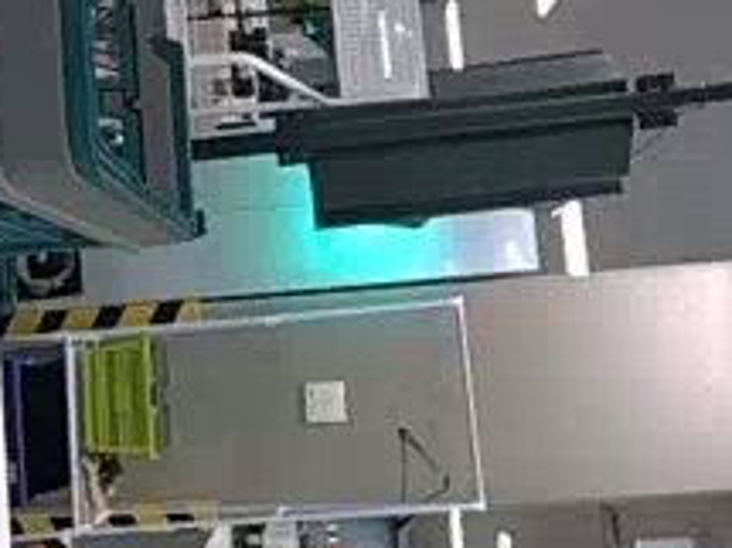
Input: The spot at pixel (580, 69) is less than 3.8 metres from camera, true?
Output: yes
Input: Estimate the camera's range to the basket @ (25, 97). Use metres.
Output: 0.324 metres
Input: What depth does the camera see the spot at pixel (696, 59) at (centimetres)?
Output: 320.1 centimetres
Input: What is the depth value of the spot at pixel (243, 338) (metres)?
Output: 2.324 metres
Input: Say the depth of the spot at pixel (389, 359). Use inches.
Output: 92.4 inches
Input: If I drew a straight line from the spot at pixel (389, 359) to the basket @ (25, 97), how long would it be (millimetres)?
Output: 2064 millimetres
